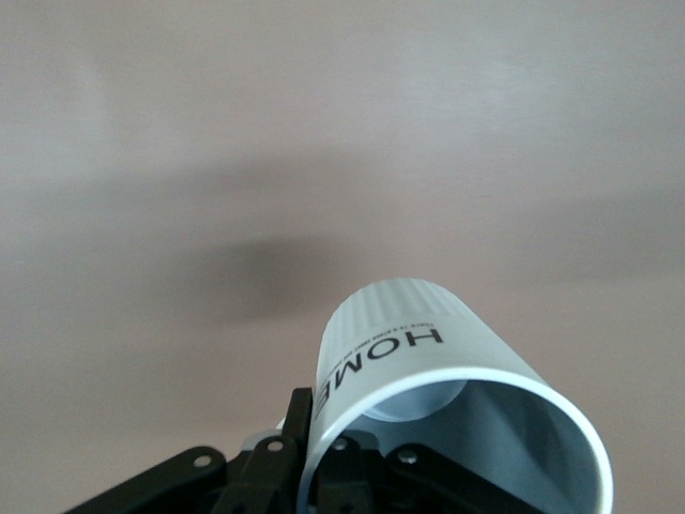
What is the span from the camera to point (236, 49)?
1.241 feet

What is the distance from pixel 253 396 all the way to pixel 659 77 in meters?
0.526

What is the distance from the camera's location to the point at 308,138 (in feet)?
1.312

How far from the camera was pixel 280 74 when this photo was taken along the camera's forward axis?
383mm

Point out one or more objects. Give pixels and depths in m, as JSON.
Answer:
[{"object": "cup", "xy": [428, 396], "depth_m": 0.204}]

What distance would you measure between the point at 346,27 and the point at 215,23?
0.389 feet

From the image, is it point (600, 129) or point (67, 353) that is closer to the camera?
point (600, 129)

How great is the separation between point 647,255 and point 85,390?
2.129ft

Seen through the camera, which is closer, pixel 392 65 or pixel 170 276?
pixel 392 65

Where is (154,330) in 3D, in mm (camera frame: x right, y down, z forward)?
(-216, 81, 468)

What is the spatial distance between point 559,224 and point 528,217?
3.3 cm

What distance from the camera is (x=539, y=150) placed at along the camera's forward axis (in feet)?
1.295

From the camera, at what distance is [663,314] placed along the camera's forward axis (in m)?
0.440

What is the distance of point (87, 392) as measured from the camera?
496 mm

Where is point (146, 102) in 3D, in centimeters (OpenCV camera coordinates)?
(-19.1, -15.0, 39.5)

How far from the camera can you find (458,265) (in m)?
0.432

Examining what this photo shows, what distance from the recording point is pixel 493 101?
38.3cm

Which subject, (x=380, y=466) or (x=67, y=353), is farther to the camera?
(x=67, y=353)
